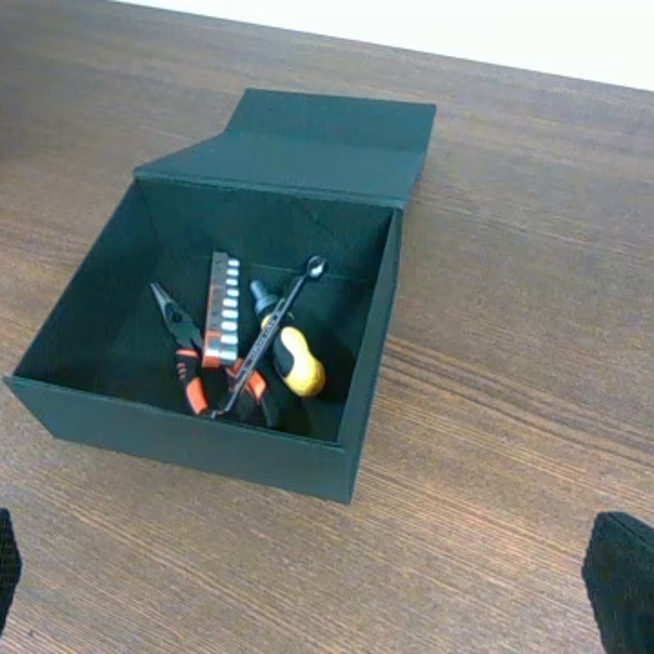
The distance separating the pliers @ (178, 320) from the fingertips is 0.358 meters.
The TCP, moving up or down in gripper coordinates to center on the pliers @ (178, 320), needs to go 0.108 meters down.
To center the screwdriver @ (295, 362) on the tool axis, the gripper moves 0.005 meters left and 0.112 meters down.
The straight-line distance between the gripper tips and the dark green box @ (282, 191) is 0.343 meters.
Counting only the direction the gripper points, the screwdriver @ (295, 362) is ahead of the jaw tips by 0.271 meters.
